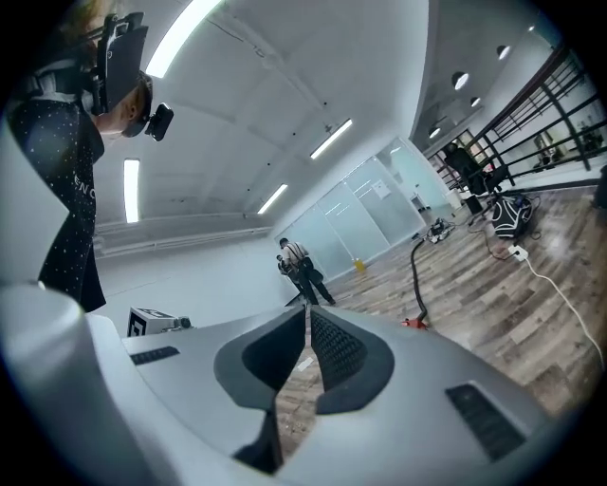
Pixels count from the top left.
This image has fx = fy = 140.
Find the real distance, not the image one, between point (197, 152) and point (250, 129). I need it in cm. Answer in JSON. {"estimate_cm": 121}
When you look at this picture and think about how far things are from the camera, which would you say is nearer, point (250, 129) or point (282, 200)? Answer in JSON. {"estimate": "point (250, 129)"}
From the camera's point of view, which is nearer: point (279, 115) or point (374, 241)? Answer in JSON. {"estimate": "point (279, 115)"}
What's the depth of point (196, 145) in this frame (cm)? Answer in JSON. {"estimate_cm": 210}
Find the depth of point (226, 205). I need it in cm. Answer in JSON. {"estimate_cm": 430}
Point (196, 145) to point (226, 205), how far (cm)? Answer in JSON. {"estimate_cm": 236}
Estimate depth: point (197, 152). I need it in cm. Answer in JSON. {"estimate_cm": 224}
